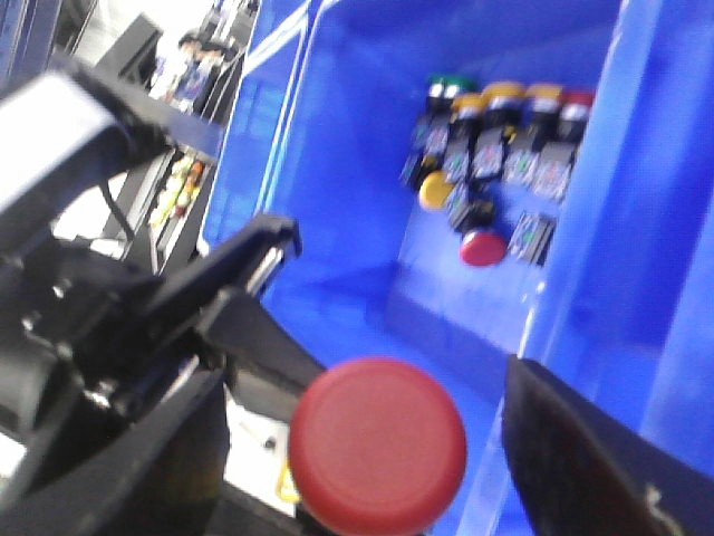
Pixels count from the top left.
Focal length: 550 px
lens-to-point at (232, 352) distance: 0.18 metres
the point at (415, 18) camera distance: 0.46 metres
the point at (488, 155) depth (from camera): 0.46 metres
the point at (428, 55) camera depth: 0.52 metres
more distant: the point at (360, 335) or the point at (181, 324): The point at (360, 335)
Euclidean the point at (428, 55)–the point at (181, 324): 0.42 metres
